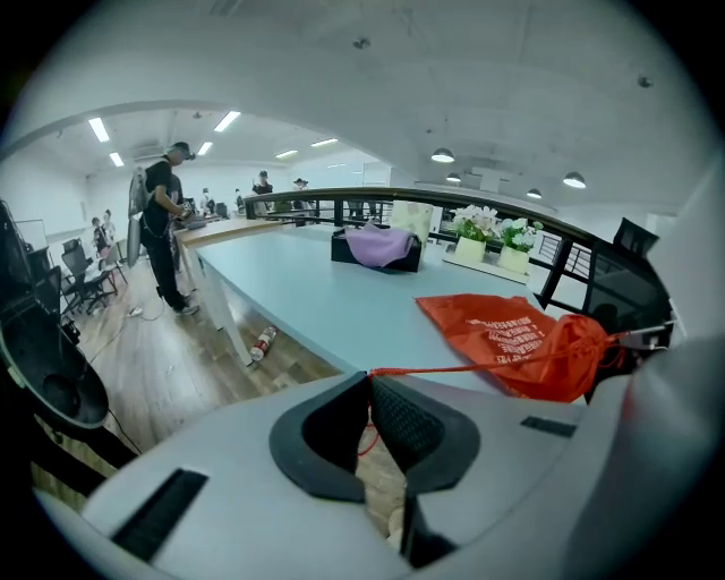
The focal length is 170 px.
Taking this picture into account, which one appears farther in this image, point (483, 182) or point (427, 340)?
point (483, 182)

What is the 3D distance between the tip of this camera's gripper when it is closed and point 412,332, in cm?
14.1

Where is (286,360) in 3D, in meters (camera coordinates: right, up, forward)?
(-0.493, -0.463, 0.981)

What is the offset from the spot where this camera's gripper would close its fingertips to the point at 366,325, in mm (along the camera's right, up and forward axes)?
(-4, -2, 134)

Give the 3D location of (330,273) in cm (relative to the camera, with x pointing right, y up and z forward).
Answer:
(-7.9, 3.4, 39.7)

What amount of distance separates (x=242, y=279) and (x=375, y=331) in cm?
32.3

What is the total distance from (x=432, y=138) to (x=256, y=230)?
4.924 meters

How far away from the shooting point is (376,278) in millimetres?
393

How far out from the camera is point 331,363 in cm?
19.7

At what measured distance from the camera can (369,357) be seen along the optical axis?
192mm

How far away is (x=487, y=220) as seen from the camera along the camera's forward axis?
445 mm

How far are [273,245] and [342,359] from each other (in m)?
0.582

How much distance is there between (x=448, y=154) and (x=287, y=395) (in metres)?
4.527

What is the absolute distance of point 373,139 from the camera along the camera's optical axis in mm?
3049

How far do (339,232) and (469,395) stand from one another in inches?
18.41

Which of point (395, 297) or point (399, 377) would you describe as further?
point (395, 297)

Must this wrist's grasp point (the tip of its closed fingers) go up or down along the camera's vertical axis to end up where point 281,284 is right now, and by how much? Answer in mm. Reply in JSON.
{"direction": "up", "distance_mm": 60}

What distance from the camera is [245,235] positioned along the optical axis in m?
1.102

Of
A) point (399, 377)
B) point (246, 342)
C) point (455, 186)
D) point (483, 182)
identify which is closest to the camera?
point (399, 377)

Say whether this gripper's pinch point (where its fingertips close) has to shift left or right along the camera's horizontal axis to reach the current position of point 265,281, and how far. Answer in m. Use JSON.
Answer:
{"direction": "left", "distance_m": 0.221}

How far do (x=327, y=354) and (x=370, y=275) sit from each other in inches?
9.42

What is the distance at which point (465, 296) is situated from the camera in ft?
0.935

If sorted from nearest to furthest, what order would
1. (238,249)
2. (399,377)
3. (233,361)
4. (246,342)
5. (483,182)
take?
(399,377) → (238,249) → (233,361) → (246,342) → (483,182)

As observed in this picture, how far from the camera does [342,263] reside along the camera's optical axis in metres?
0.464

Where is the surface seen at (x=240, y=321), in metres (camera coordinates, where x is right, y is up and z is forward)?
(-1.058, -0.287, 1.272)

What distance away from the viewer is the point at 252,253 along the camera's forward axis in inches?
20.14

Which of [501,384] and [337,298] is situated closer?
[501,384]
